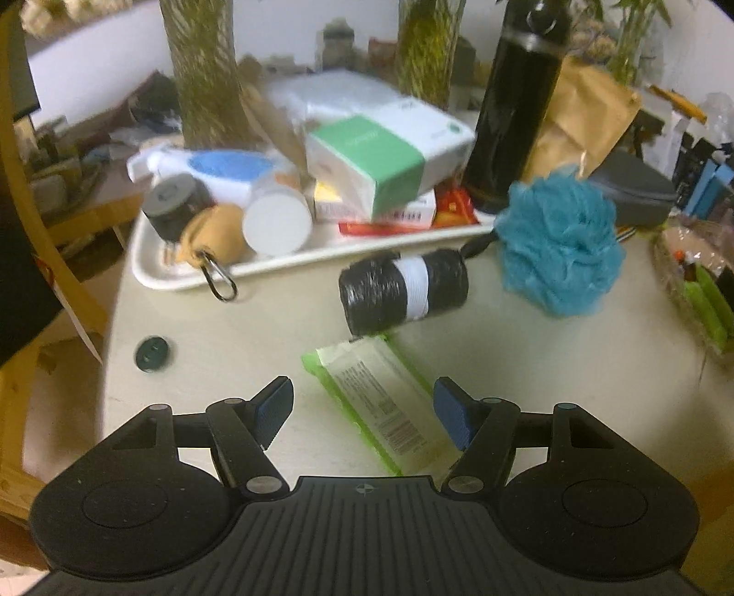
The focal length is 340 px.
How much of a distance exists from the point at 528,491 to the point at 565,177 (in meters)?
0.267

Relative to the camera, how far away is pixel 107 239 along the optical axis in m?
0.589

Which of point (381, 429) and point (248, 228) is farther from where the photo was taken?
point (248, 228)

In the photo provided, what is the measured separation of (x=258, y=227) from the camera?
24.5cm

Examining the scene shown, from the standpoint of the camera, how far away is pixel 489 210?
343 mm

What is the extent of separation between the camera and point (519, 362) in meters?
0.243

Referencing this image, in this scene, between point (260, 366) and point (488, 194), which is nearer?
point (260, 366)

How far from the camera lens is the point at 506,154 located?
294mm

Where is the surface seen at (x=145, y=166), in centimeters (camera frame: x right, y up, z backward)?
(-26.5, 16.9, -32.5)

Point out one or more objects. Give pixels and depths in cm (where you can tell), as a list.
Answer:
- white tray (152, 275): 25.5 cm
- dark button (152, 353): 22.2 cm
- green-and-white box (386, 165): 24.4 cm
- white band (417, 288)

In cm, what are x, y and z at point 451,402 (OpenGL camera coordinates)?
(3.2, -3.5, -11.8)

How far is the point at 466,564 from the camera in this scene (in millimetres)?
39

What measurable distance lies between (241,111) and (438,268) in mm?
281

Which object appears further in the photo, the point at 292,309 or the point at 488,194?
the point at 488,194

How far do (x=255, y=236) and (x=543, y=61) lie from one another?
11.49 inches

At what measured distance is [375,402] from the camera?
0.637ft

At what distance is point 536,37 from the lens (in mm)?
192

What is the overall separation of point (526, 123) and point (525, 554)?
337mm
